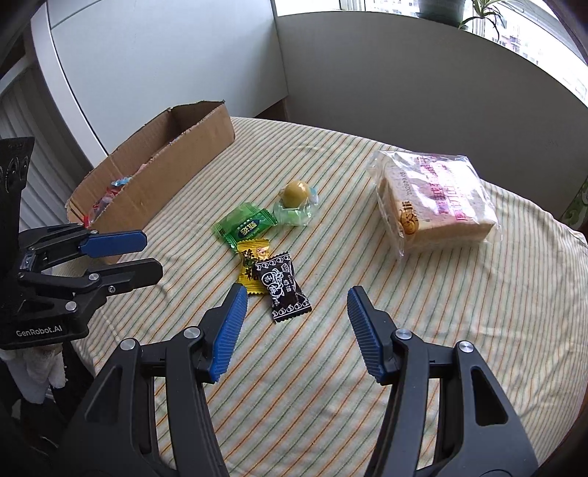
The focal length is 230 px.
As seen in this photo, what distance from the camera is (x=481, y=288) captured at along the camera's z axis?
0.14 metres

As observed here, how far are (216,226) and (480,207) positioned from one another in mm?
247

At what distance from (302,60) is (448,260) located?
0.72 meters

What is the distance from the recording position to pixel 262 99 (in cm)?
63.6

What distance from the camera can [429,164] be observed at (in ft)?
0.56

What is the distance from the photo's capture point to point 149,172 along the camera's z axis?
20.4cm

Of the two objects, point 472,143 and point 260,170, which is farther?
point 472,143

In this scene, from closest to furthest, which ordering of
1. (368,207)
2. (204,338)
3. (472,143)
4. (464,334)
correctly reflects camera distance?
1. (204,338)
2. (464,334)
3. (368,207)
4. (472,143)

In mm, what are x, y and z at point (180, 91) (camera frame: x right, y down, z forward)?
(-267, -328, 402)

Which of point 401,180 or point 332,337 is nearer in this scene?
point 332,337

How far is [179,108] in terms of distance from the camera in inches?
12.60

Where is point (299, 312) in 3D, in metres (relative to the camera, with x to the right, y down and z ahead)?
(0.003, 0.058, 0.156)

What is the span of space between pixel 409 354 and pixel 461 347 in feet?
0.08

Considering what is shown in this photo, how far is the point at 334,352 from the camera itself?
0.14 metres

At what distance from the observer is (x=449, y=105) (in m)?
0.44

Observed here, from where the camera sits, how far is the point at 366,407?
10.8 cm

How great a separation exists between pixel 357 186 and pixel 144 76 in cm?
47.8

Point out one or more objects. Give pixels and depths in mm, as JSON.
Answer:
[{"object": "black candy", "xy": [282, 286], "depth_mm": 161}, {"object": "green packet", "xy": [245, 225], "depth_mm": 206}, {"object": "cardboard box", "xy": [176, 172], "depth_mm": 242}, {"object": "yellow candy", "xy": [249, 263], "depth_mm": 177}, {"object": "bagged bread loaf", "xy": [435, 200], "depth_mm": 154}]
